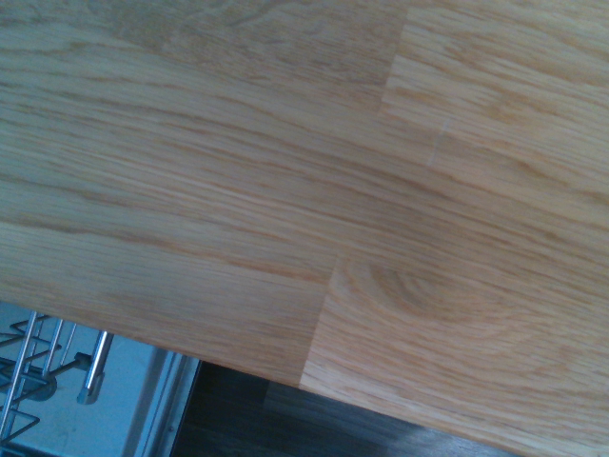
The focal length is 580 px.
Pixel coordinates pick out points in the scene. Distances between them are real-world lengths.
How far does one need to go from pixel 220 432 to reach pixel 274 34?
32.05 inches

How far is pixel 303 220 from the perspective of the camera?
0.670ft

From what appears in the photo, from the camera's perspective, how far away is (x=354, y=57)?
206 millimetres

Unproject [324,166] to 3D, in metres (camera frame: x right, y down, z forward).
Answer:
(0.007, -0.020, 0.205)

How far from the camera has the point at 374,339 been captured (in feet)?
0.668

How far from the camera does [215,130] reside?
0.205 m

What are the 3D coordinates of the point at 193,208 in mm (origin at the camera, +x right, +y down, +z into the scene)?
(-40, -5, 204)

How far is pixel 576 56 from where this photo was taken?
0.206 meters

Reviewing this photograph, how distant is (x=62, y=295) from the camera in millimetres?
203

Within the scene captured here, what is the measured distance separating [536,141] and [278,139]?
0.299ft

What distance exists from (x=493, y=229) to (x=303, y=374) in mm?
84

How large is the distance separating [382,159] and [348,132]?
1.5 cm

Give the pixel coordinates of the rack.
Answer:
[37, 372]

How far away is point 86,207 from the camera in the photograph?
0.670 feet

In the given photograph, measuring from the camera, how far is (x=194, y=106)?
20.5 cm
